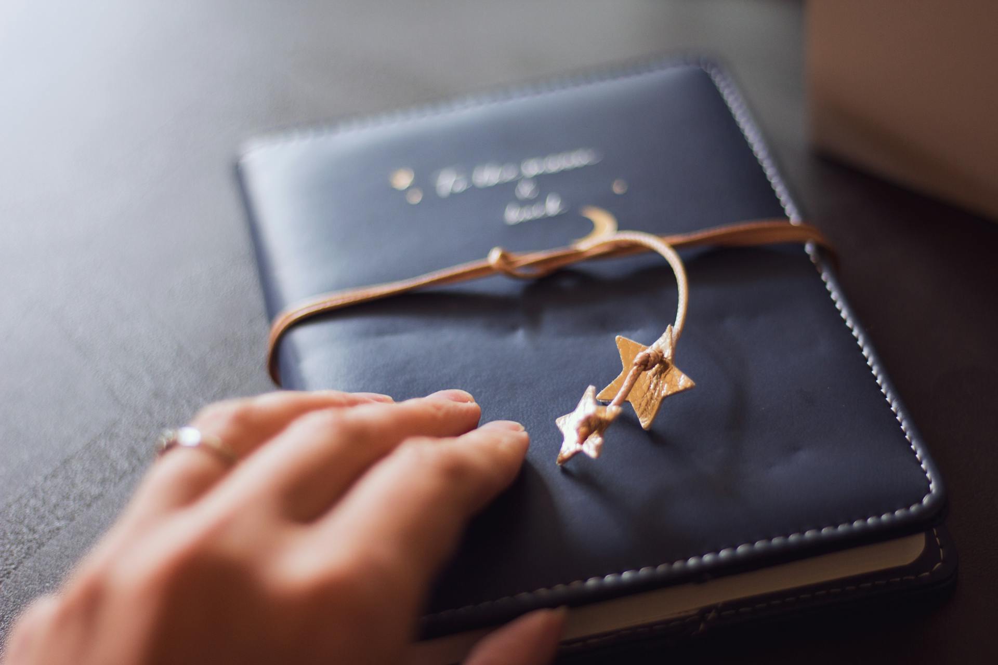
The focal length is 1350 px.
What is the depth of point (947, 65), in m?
0.365
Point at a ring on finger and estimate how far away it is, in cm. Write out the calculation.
Position in the image: (195, 442)
Edge pixels: (160, 436), (237, 455)
Apparent size = √((237 - 160)² + (455 - 436)²) = 79 px
Real size ≈ 1.6 cm
Distance = focal length × real size / apparent size = 1350 × 1.6 / 79 = 27.3 cm
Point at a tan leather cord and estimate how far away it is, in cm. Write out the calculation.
Position in the image: (538, 267)
Edge pixels: (274, 319), (813, 227)
Apparent size = √((813 - 274)² + (319 - 227)²) = 547 px
Real size ≈ 14.4 cm
Distance = focal length × real size / apparent size = 1350 × 14.4 / 547 = 35.5 cm
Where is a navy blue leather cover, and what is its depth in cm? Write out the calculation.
Position in the image: (554, 336)
Edge pixels: (254, 142), (913, 530)
Apparent size = √((913 - 254)² + (530 - 142)²) = 765 px
Real size ≈ 19.6 cm
Distance = focal length × real size / apparent size = 1350 × 19.6 / 765 = 34.6 cm
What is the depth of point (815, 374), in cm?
33.0
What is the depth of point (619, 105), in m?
0.396
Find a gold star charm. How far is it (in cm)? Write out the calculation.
Position in the image: (648, 378)
Edge pixels: (641, 425), (669, 326)
Apparent size = √((669 - 641)² + (425 - 326)²) = 103 px
Real size ≈ 2.5 cm
Distance = focal length × real size / apparent size = 1350 × 2.5 / 103 = 32.8 cm
